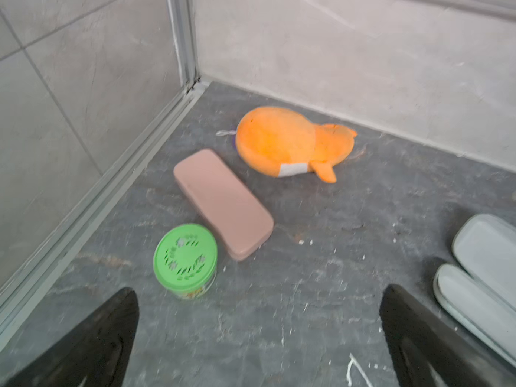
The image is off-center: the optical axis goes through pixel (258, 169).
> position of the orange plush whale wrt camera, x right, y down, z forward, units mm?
(45, -26, 356)
